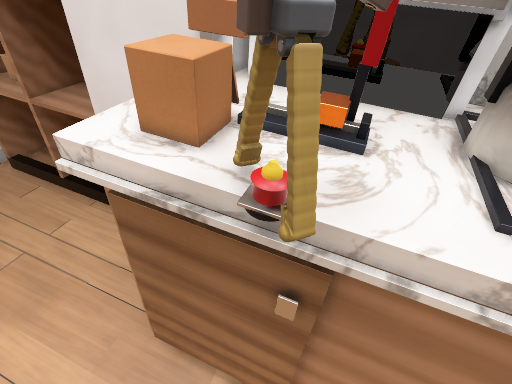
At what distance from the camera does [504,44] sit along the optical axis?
707 millimetres

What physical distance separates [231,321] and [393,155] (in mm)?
534

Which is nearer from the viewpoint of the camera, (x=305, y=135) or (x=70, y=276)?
(x=305, y=135)

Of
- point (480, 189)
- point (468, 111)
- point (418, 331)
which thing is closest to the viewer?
point (480, 189)

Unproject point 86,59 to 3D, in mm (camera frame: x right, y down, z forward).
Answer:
(-626, -489, 1048)

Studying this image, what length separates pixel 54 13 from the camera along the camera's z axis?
1403 millimetres

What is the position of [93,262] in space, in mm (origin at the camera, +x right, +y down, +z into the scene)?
(-784, 340, 1370)

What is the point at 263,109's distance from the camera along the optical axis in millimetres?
364

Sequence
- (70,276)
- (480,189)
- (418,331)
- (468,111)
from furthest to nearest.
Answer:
1. (70,276)
2. (468,111)
3. (418,331)
4. (480,189)

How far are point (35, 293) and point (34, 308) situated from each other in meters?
0.08

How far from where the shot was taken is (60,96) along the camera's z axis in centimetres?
146.1

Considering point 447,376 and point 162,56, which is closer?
point 162,56

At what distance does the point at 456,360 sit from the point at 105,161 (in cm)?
71.3

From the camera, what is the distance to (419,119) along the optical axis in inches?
27.02

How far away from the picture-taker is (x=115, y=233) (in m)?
1.52

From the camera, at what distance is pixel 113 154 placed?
0.48 meters

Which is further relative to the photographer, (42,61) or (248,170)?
(42,61)

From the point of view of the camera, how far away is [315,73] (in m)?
0.25

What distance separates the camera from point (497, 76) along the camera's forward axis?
48.6 cm

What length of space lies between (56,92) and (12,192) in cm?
70.8

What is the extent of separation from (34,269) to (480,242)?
65.05 inches

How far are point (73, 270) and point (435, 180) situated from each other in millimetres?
1486

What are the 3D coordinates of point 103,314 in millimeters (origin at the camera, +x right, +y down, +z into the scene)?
(-632, 508, 1177)
